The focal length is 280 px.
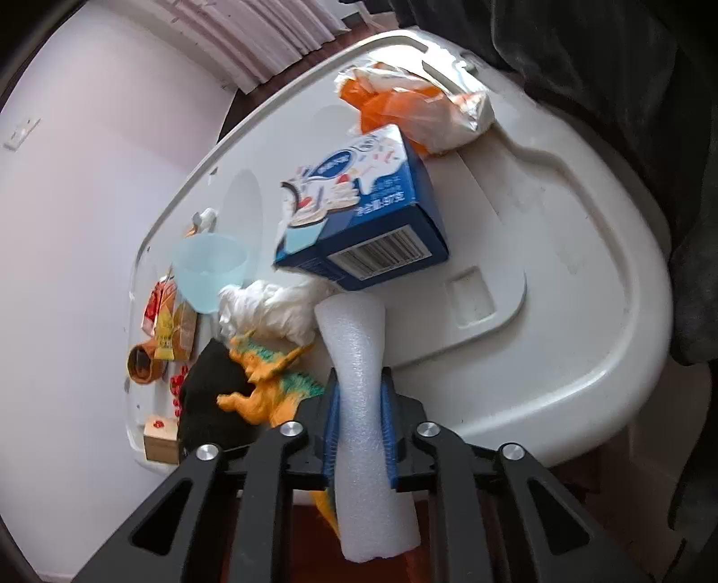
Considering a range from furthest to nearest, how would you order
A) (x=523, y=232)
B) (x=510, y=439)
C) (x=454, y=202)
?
(x=454, y=202) > (x=523, y=232) > (x=510, y=439)

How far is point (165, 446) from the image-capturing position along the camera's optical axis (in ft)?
0.60

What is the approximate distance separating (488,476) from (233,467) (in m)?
0.07

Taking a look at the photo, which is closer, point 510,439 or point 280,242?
point 510,439

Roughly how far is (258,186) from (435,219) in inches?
8.01

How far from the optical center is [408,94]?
101mm

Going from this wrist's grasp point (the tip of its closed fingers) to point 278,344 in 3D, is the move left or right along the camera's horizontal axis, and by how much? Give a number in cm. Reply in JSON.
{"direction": "left", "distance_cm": 4.6}

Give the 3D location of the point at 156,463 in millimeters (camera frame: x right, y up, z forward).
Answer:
(-256, -190, 232)

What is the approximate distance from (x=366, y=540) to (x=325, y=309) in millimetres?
102

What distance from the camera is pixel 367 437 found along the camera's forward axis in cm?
9.5

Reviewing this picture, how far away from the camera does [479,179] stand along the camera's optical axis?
0.430 feet

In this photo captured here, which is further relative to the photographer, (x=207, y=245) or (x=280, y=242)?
(x=207, y=245)

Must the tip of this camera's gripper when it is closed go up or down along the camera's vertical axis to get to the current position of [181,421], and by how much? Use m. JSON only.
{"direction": "down", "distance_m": 0.033}

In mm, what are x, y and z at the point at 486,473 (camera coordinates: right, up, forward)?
(35, -46, 62)

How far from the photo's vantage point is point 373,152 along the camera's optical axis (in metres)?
0.10

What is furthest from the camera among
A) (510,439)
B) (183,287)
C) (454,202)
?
(183,287)

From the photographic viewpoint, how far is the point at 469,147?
137 millimetres

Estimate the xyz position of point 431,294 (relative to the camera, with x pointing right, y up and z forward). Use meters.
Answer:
(0.033, 0.008, 0.131)

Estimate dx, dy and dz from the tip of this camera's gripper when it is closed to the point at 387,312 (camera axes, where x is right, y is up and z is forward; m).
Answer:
(0.012, 0.036, 0.010)

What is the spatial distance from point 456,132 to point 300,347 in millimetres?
137

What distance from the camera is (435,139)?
12.4cm

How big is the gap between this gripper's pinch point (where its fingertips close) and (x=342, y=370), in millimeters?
24

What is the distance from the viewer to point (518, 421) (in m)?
0.09

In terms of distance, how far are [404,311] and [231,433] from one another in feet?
0.40

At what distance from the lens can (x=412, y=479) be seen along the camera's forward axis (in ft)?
0.21

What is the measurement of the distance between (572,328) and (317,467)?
0.373 ft

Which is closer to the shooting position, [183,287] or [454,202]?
[454,202]
